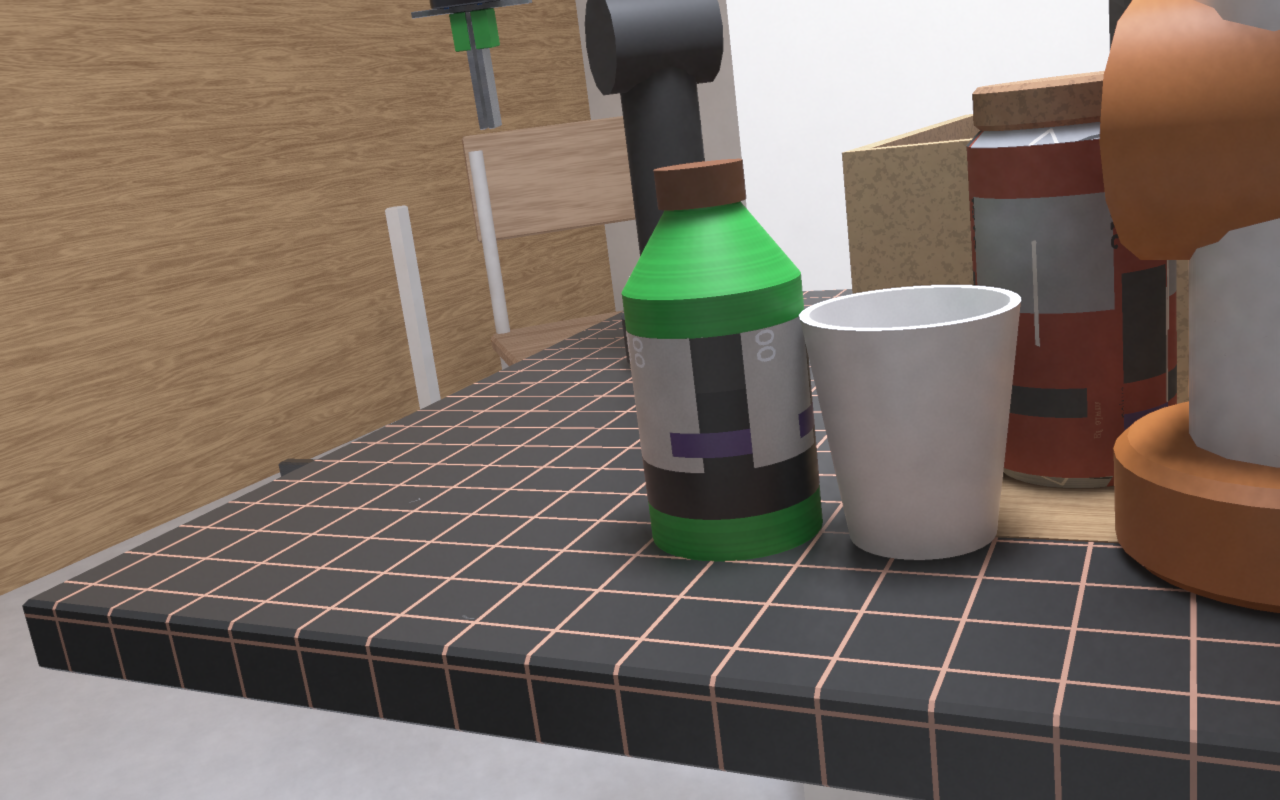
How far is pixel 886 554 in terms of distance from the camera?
1.212 ft

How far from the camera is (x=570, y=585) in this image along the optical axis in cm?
38.1

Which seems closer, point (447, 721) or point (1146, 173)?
point (1146, 173)

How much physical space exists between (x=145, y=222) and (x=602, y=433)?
2596 mm

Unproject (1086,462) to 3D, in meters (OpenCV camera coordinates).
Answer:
(0.156, 0.022, 0.398)

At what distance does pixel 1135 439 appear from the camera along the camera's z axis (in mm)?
346

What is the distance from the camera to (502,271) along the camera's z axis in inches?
160.77

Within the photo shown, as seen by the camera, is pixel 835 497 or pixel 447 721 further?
pixel 835 497

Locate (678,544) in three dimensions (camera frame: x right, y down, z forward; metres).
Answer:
(0.013, 0.050, 0.392)

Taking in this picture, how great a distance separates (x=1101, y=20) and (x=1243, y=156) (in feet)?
2.554

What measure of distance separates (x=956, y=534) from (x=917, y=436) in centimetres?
3.7

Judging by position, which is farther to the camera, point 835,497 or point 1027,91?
point 835,497

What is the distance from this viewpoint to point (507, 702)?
341 mm

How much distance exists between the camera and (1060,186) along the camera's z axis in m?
0.377

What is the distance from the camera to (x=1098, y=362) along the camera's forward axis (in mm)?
389

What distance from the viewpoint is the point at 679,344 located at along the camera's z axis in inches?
14.49

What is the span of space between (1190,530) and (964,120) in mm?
416
